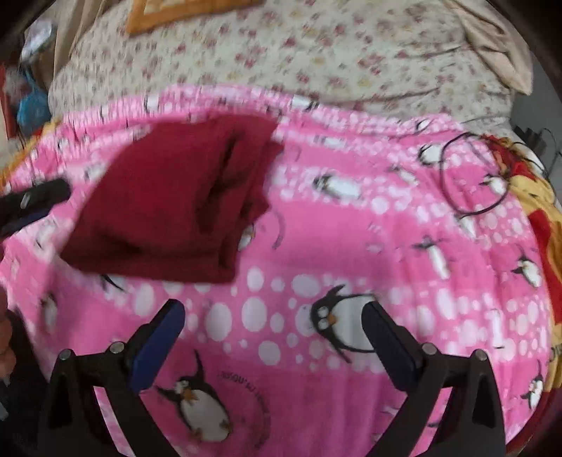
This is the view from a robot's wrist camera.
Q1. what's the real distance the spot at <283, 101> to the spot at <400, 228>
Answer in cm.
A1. roughly 31 centimetres

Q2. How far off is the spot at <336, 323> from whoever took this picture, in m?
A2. Close to 0.13 metres.

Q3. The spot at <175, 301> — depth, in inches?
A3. Depth: 4 inches.

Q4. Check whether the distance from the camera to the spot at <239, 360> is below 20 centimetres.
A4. Yes

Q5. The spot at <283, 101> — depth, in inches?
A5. Around 13 inches.

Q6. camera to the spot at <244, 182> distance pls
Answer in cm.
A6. About 16 centimetres from the camera.

